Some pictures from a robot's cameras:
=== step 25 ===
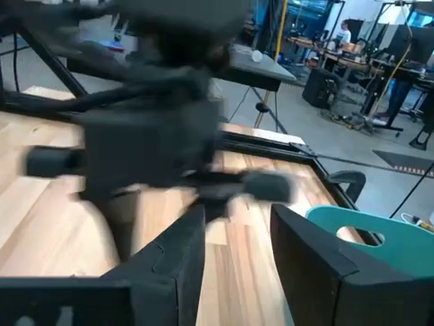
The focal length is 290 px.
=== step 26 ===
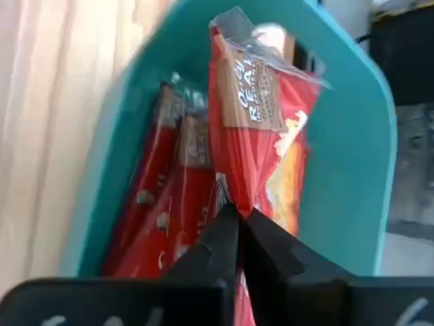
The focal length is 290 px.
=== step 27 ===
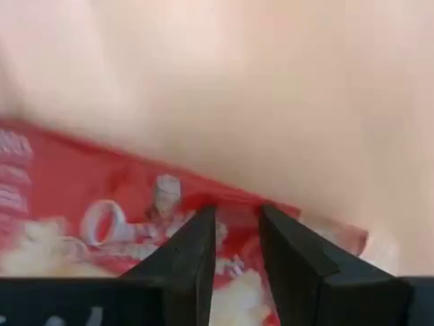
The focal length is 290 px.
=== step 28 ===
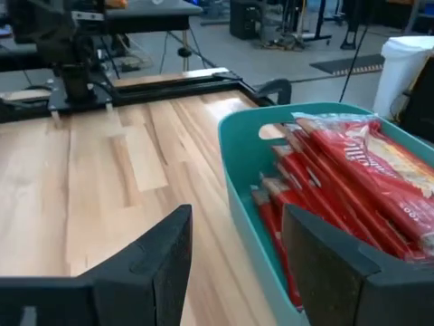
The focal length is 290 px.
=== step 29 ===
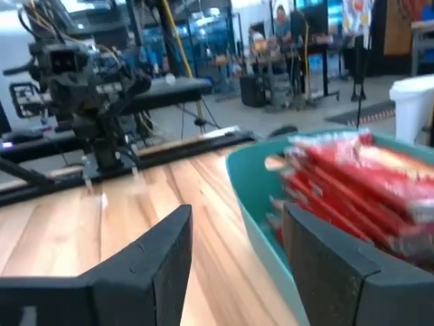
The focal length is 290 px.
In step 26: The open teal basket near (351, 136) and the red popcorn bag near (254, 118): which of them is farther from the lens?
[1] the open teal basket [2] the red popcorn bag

[1]

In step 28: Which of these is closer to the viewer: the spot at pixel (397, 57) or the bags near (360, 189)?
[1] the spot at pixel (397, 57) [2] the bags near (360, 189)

[2]

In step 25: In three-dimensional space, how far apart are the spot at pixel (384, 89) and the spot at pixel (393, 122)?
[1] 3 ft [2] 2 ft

[1]

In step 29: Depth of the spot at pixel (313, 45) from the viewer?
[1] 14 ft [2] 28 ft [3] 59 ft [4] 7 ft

[1]

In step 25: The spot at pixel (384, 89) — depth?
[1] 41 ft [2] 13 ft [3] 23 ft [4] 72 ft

[2]

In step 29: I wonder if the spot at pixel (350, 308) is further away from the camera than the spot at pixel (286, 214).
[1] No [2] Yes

[1]

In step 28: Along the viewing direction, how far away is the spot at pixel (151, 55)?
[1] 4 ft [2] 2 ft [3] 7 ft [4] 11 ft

[4]

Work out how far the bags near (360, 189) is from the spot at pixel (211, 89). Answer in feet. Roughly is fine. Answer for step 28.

2 ft

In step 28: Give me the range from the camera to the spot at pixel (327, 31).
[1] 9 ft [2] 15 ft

[2]

